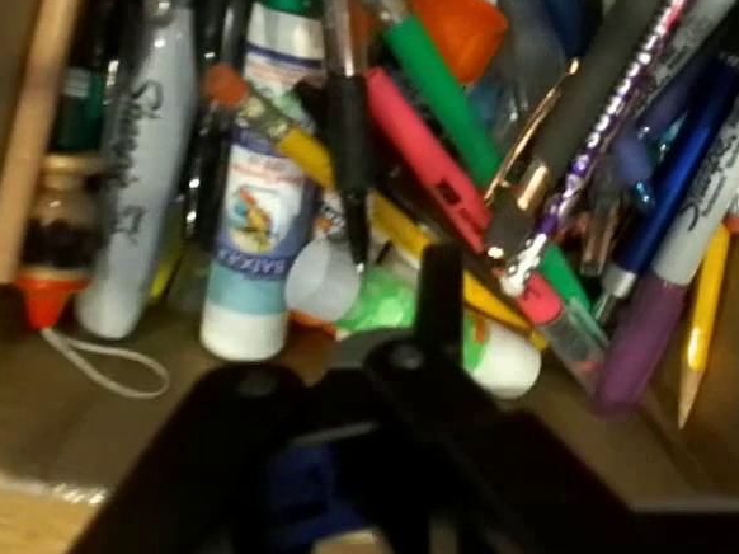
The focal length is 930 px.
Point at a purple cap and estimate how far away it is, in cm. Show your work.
Position in the image: (641, 336)
Edge pixels: (604, 412), (669, 282)
Apparent size = sqrt((669 - 604)^2 + (412 - 282)^2) = 145 px
Actual size ≈ 4.5 cm
Depth = focal length * actual size / apparent size = 930 * 4.5 / 145 = 28.9 cm
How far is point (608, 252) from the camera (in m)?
0.27
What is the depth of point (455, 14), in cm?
23.2
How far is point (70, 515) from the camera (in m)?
0.78
